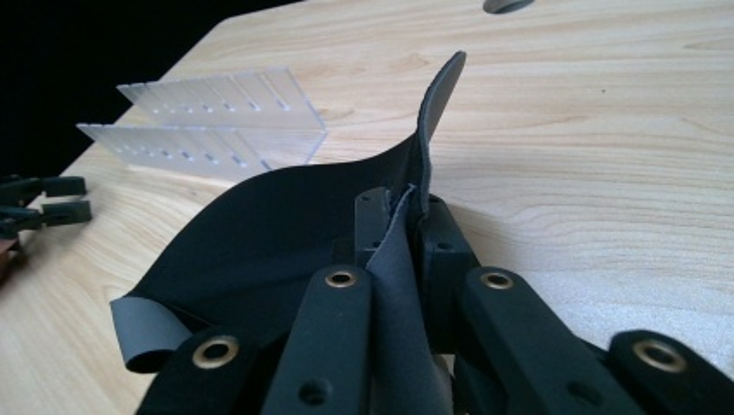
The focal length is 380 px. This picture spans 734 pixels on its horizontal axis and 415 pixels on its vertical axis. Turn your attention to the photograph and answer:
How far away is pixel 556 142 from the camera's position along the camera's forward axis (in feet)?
0.724

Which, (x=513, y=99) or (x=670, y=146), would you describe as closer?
(x=670, y=146)

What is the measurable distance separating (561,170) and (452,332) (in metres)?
0.164

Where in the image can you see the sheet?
(286, 229)

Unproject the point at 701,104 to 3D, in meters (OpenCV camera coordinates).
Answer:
(0.178, -0.054, 0.198)

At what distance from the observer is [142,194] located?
0.398 metres

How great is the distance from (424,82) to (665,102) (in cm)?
16.4

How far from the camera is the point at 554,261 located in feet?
0.594

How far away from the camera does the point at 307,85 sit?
39.4 centimetres

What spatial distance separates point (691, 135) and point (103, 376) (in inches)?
15.25

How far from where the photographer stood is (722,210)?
0.164m

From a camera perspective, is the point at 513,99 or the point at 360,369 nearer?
the point at 360,369

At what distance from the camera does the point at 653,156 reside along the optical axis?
0.627ft

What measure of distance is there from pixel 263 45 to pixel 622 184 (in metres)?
0.472

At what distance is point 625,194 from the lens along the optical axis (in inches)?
7.30

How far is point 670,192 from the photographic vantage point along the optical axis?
177mm

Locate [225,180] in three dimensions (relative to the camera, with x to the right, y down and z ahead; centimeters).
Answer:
(-12.8, -2.4, 34.4)
